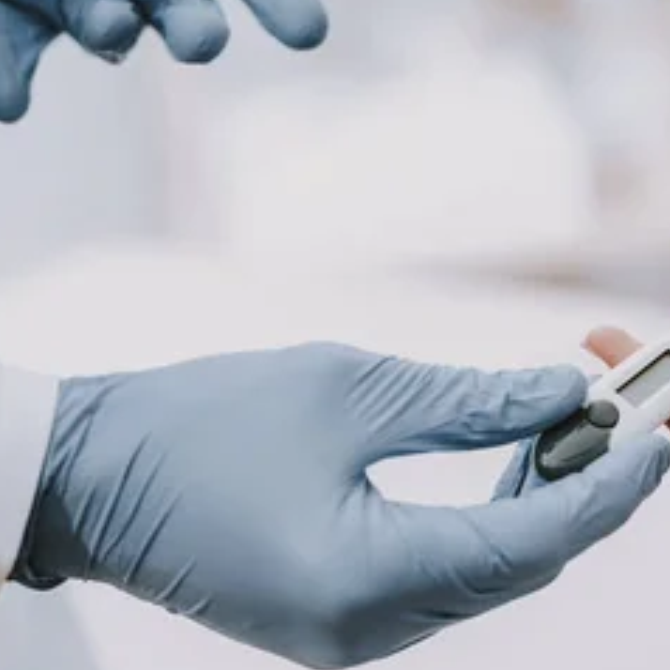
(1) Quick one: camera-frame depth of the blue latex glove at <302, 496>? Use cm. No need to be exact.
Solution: 74 centimetres
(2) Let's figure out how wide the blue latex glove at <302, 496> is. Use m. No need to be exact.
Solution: 0.10 metres
